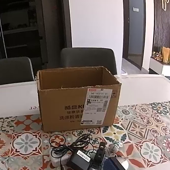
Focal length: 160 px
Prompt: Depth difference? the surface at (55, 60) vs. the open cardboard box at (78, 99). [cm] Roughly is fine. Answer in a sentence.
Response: The surface at (55, 60) is 145 cm farther back.

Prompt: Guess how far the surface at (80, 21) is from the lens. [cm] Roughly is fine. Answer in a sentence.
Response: It's roughly 155 cm from the lens.

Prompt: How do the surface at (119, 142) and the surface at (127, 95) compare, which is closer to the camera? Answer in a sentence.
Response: It looks like the surface at (119, 142) is nearer.

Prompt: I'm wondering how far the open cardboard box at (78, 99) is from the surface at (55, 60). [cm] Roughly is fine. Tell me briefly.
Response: Approximately 153 cm.

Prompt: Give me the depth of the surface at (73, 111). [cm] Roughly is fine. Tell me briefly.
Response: Approximately 44 cm.

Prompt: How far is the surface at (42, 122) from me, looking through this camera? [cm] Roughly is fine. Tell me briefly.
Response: 43 cm.

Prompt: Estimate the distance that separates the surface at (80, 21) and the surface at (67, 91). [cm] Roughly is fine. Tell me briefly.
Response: 134 cm or so.

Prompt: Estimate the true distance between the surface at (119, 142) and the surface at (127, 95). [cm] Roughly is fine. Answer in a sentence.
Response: I get 32 cm.

